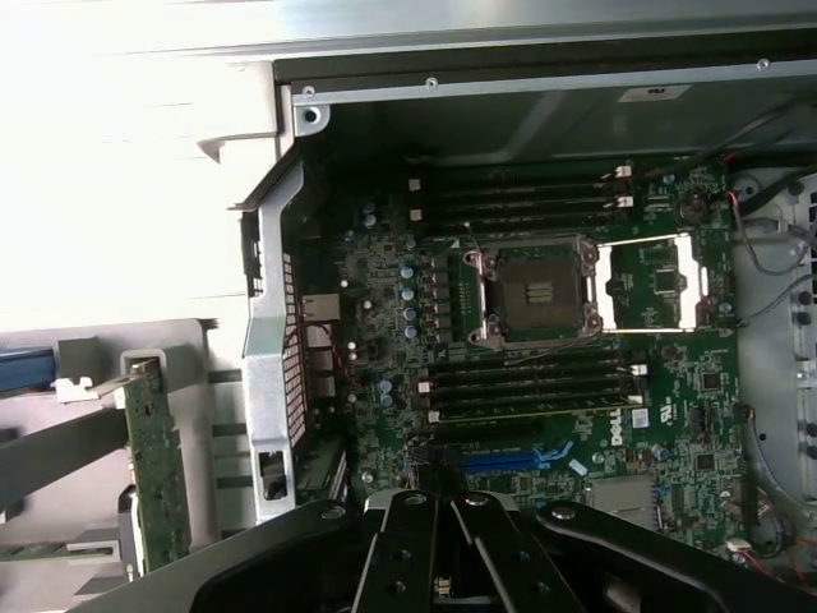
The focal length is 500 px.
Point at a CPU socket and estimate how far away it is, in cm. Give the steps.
Position in the image: (534, 284)
Edge pixels: (477, 298), (595, 289)
Apparent size = √((595 − 477)² + (298 − 289)²) = 118 px
Real size ≈ 8.3 cm
Distance = focal length × real size / apparent size = 500 × 8.3 / 118 = 35.2 cm
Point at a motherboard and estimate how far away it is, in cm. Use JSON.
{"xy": [520, 335], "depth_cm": 35.2}
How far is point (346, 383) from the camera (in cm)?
34.8
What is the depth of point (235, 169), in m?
0.204
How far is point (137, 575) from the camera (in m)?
0.291
